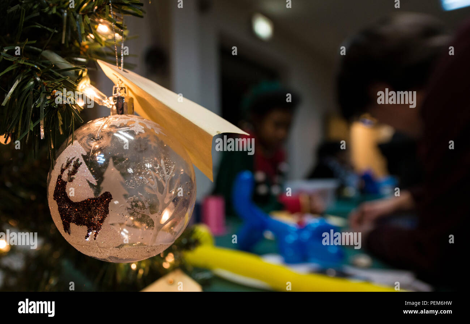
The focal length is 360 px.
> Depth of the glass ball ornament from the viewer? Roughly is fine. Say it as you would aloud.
one hundred eighty-nine millimetres
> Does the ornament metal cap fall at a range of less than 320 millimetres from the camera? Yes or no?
yes
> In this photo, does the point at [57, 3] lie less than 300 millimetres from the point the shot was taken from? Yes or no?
yes
